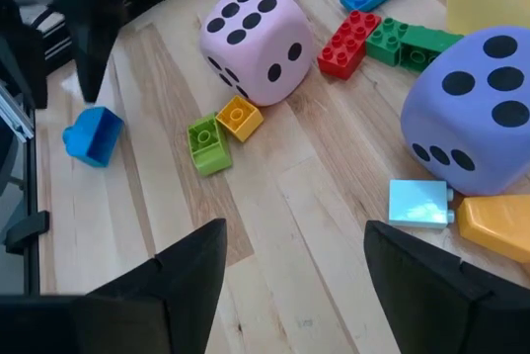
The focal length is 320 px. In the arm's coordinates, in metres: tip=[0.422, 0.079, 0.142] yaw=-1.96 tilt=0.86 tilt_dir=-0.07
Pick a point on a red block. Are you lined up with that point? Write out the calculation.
Red block: pixel (341, 55)
Going straight down, the gripper lands at: (351, 286)
Gap right in the picture ≈ 0.015 m (measured parallel to the ground, though from here the point appears left of the landing spot)
Gap up in the picture ≈ 0.201 m
Picture right, in the arm's axes = (cos(yaw), sin(yaw)) = (cos(-1.96), sin(-1.96)) = (-0.379, -0.925)
Picture up, in the arm's axes = (-sin(yaw), cos(yaw)) = (0.925, -0.379)
Move = gap right × picture right + gap up × picture up = 0.015 × (-0.379, -0.925) + 0.201 × (0.925, -0.379) = (0.180, -0.090) m
Target = tip + move = (0.422, 0.079) + (0.180, -0.090) = (0.602, -0.011) m
Length of the move = √(0.180² + (-0.090)²) = 0.201 m
Lined up (within 0.02 m)? 0.201 ≥ 0.02, so no
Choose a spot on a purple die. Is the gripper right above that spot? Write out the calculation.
Purple die: pixel (493, 108)
Going straight down, the gripper lands at: (351, 286)
Gap right in the picture ≈ 0.095 m
Gap up in the picture ≈ 0.081 m
Picture right, in the arm's axes = (cos(yaw), sin(yaw)) = (cos(-1.96), sin(-1.96)) = (-0.379, -0.925)
Picture up, in the arm's axes = (-sin(yaw), cos(yaw)) = (0.925, -0.379)
Move = gap right × picture right + gap up × picture up = 0.095 × (-0.379, -0.925) + 0.081 × (0.925, -0.379) = (0.039, -0.119) m
Target = tip + move = (0.422, 0.079) + (0.039, -0.119) = (0.461, -0.040) m
Length of the move = √(0.039² + (-0.119)²) = 0.125 m
Lined up (within 0.02 m)? 0.125 ≥ 0.02, so no
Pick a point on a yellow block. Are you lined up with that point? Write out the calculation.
Yellow block: pixel (526, 225)
Going straight down, the gripper lands at: (351, 286)
Gap right in the picture ≈ 0.110 m
Gap up in the picture ≈ 0.027 m
Picture right, in the arm's axes = (cos(yaw), sin(yaw)) = (cos(-1.96), sin(-1.96)) = (-0.379, -0.925)
Picture up, in the arm's axes = (-sin(yaw), cos(yaw)) = (0.925, -0.379)
Move = gap right × picture right + gap up × picture up = 0.110 × (-0.379, -0.925) + 0.027 × (0.925, -0.379) = (-0.017, -0.112) m
Target = tip + move = (0.422, 0.079) + (-0.017, -0.112) = (0.405, -0.033) m
Length of the move = √((-0.017)² + (-0.112)²) = 0.113 m
Lined up (within 0.02 m)? 0.113 ≥ 0.02, so no
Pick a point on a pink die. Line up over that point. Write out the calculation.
Pink die: pixel (257, 36)
Going straight down, the gripper lands at: (351, 286)
Gap right in the picture ≈ -0.046 m
Gap up in the picture ≈ 0.185 m
Picture right, in the arm's axes = (cos(yaw), sin(yaw)) = (cos(-1.96), sin(-1.96)) = (-0.379, -0.925)
Picture up, in the arm's axes = (-sin(yaw), cos(yaw)) = (0.925, -0.379)
Move = gap right × picture right + gap up × picture up = -0.046 × (-0.379, -0.925) + 0.185 × (0.925, -0.379) = (0.189, -0.028) m
Target = tip + move = (0.422, 0.079) + (0.189, -0.028) = (0.611, 0.051) m
Length of the move = √(0.189² + (-0.028)²) = 0.191 m
Lined up before the move (within 0.02 m)? 0.191 ≥ 0.02, so no
